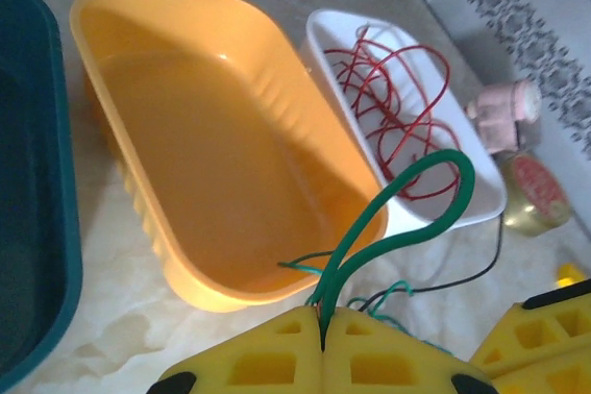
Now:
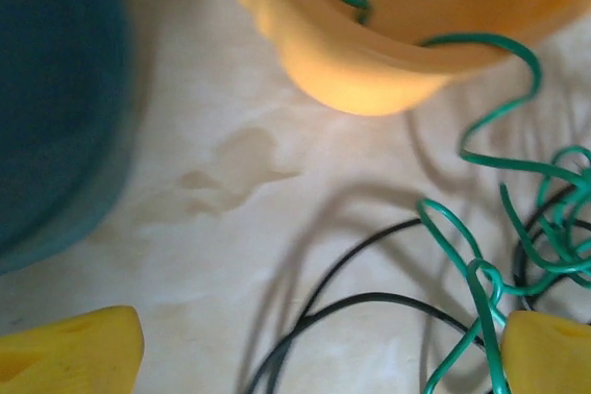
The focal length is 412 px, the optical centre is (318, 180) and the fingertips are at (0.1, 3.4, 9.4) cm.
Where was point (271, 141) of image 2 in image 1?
[147, 324]
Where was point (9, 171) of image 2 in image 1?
out of view
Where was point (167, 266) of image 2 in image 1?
out of view
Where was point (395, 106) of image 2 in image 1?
[233, 308]
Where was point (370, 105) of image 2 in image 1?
[216, 308]
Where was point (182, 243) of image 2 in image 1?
out of view
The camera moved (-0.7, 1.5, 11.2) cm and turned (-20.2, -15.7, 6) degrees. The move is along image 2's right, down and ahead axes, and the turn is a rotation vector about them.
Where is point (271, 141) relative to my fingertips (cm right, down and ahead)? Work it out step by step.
Match in image 1: (147, 324)
Lens distortion: small
With the camera's turn undone = (147, 324) rotated by (20.2, 15.7, -6) degrees = (282, 178)
Shift in y = 178 - 141 = 37 px
Pixels from centre = 178 - 180 = -2 px
Depth = (focal length · move down - pixels from centre · move ahead) / shift = (412 · 1.5 - (-2) · 11.2) / 37 = (618 - (-22.4)) / 37 = 640.4 / 37 = 17.3 cm
Right of the camera = (x - centre x) · depth / focal length = (271 - 318) · 17.3 / 412 = -2.0 cm
Down from the camera = (y - centre y) · depth / focal length = (141 - 180) · 17.3 / 412 = -1.6 cm
From the fingertips = (right, down, depth) - fingertips = (-2.0, -1.6, 17.3) - (0.1, 3.4, 9.4) = (-2.1, -5.0, 7.9) cm
Would the fingertips close on that exact spot? no
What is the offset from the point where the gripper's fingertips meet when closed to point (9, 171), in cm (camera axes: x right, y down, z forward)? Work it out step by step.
Match in image 1: out of view, so can't triangulate
Estimated depth ≈ 13.9 cm
Right of the camera ≈ -10.6 cm
Down from the camera ≈ -0.3 cm
From the fingertips = (right, down, depth) - fingertips = (-10.6, -0.3, 13.9) - (0.1, 3.4, 9.4) = (-10.7, -3.7, 4.5) cm
Would the fingertips close on that exact spot? no
